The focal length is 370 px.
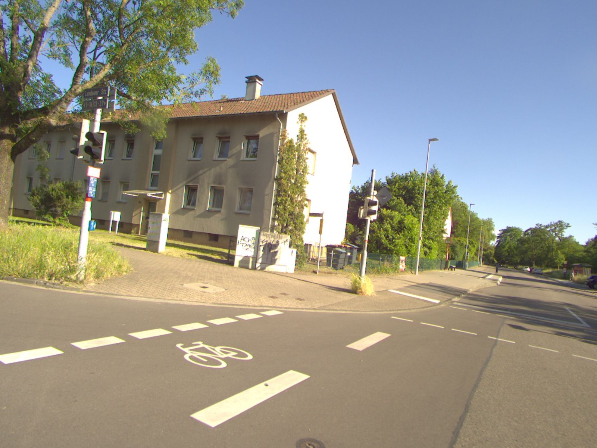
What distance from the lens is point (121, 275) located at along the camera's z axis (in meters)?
8.75

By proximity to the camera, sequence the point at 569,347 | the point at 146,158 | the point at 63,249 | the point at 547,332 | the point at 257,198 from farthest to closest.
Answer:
the point at 146,158, the point at 257,198, the point at 547,332, the point at 63,249, the point at 569,347

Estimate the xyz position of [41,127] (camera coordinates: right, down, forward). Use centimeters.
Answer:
(-727, -262, 1090)

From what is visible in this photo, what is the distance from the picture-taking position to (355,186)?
32.4 meters

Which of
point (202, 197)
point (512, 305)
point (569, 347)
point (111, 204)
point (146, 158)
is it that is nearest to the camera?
point (569, 347)

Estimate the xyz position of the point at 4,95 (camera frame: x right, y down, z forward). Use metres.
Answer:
(-8.10, -3.40, 10.65)

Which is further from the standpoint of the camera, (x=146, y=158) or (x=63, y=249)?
(x=146, y=158)

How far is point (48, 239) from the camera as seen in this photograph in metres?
8.88

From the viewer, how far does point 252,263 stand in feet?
44.1

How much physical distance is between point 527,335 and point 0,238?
456 inches

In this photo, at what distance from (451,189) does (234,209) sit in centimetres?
1787

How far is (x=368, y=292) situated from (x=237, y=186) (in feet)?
37.5

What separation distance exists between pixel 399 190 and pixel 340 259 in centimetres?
1484

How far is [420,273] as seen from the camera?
83.3ft

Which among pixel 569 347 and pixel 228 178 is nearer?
pixel 569 347

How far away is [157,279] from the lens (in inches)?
350

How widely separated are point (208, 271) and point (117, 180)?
57.7ft

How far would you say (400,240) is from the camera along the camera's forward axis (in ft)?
82.3

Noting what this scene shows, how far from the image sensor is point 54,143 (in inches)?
1165

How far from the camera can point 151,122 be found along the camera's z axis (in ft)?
38.4

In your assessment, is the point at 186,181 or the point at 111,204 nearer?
the point at 186,181

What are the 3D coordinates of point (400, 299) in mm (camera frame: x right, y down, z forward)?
(3134, 2231, 11096)

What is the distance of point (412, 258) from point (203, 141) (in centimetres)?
1573
